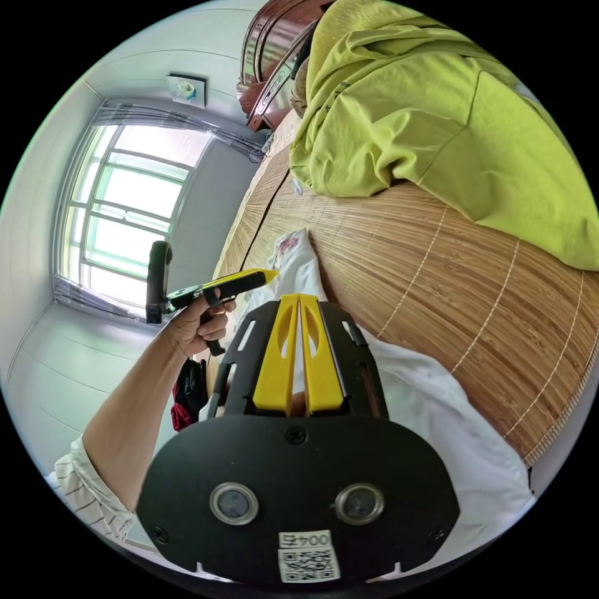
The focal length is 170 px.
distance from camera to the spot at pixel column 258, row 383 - 6.6 centimeters
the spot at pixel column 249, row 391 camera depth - 6.2 centimeters
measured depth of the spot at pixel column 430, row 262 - 15.9 centimeters
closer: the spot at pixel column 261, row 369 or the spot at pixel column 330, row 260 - the spot at pixel column 261, row 369
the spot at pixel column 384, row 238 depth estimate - 21.7 centimeters
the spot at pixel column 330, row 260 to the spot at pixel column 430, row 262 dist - 17.7 centimeters
